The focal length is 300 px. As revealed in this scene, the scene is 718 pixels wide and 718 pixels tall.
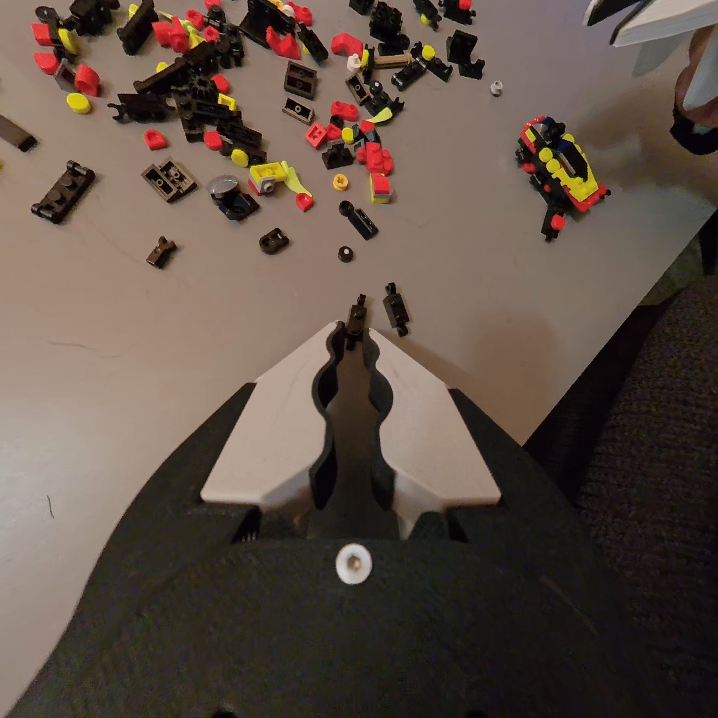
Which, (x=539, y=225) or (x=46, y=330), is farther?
(x=539, y=225)

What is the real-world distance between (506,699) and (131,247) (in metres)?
0.180

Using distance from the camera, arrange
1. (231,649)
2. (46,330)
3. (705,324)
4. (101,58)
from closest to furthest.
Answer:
(231,649), (46,330), (101,58), (705,324)

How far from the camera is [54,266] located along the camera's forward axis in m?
0.126

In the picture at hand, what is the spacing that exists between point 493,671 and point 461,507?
0.085 ft

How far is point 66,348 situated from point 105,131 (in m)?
0.103

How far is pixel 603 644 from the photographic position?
1.74 inches

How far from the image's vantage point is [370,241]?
0.166 meters

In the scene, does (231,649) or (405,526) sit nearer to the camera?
(231,649)

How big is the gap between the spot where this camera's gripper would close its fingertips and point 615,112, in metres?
0.284

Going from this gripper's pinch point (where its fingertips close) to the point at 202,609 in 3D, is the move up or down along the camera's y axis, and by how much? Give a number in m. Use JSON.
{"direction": "down", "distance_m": 0.052}

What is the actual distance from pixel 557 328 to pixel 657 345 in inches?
1.98

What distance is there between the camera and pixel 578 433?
0.169 meters

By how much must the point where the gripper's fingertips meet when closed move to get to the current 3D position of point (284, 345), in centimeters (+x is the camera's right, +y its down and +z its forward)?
(-3.6, 0.8, -0.7)

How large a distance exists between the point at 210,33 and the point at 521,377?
9.95 inches

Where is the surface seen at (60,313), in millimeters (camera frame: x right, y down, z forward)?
(-123, -19, 124)

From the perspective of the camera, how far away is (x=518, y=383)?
176 millimetres

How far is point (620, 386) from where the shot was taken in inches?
6.88

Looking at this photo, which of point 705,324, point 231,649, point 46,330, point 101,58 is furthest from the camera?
point 705,324

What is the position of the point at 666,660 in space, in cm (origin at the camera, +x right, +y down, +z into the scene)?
(11.1, 10.9, 10.9)

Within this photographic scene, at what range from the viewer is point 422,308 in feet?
0.552

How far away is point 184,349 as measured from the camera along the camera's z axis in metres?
0.134

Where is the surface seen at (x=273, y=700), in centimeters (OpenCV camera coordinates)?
(-1.1, 4.3, 3.8)

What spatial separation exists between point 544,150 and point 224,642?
255 millimetres

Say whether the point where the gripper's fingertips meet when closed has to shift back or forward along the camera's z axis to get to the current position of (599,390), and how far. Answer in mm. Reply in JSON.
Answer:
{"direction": "forward", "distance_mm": 29}

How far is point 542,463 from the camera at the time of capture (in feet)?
0.551
